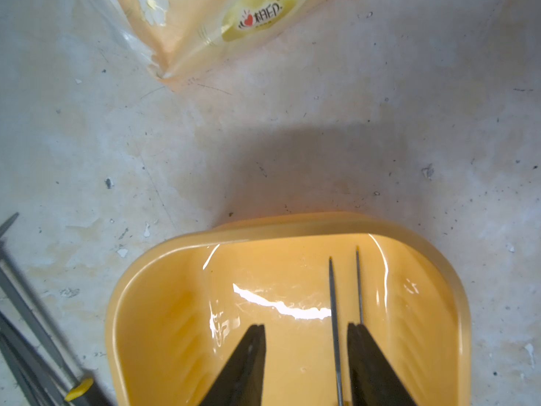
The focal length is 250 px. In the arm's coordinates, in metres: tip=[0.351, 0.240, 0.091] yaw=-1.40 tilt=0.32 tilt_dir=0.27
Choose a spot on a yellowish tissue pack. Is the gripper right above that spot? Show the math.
Yellowish tissue pack: pixel (191, 25)
Where the gripper would land: (303, 260)
Error right in the image ≈ -0.053 m
Error up in the image ≈ 0.123 m
Image right, in the arm's axes = (cos(yaw), sin(yaw)) = (cos(-1.40), sin(-1.40)) = (0.170, -0.985)
Image up, in the arm's axes = (-sin(yaw), cos(yaw)) = (0.985, 0.170)
Move = error right · image right + error up · image up = -0.053 · (0.170, -0.985) + 0.123 · (0.985, 0.170) = (0.112, 0.073) m
Target = tip + move = (0.351, 0.240) + (0.112, 0.073) = (0.463, 0.313) m
Length of the move = √(0.112² + 0.073²) = 0.134 m
Lined up (within 0.02 m)? 0.134 ≥ 0.02, so no
